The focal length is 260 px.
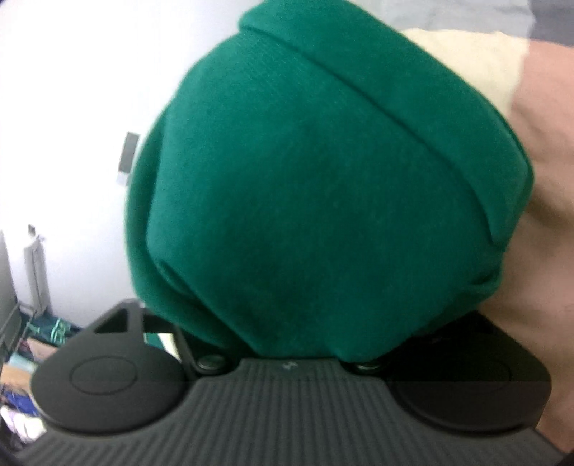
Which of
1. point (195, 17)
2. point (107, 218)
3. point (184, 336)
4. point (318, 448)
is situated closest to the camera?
point (318, 448)

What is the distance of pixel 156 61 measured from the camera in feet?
4.052

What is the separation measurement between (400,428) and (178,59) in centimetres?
174.0

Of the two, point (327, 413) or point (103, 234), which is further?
point (103, 234)

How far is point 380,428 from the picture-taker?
37mm

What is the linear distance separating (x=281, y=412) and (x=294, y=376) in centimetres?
1.1

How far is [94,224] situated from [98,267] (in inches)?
14.06

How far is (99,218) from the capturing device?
1495 mm

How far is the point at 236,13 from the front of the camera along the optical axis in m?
1.233

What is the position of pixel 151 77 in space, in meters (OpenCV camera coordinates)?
(-0.829, -0.875, 1.267)

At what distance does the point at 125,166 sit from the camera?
1430 millimetres

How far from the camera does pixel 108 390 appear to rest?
3.9 centimetres

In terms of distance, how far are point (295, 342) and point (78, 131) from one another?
6.213ft

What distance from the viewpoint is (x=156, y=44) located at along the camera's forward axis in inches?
46.75

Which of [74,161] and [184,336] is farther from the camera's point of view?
[74,161]

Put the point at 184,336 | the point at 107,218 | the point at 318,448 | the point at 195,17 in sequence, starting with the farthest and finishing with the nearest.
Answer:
the point at 107,218 → the point at 195,17 → the point at 184,336 → the point at 318,448

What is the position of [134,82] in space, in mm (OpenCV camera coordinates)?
(-937, -852, 1246)

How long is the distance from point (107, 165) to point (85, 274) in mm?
893

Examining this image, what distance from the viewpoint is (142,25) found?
43.30 inches

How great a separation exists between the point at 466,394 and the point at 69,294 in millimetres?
2518

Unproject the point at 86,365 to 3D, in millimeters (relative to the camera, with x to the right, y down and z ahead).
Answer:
(-49, 34, 43)

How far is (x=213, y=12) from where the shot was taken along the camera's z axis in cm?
119.4
